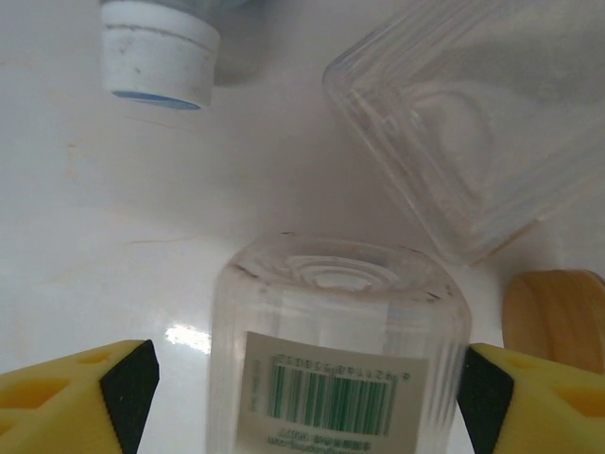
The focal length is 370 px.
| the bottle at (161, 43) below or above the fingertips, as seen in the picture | above |
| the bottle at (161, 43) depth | 9 cm |
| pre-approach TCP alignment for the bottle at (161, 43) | left 4 cm; up 7 cm |
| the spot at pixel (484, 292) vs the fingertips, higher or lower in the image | higher |
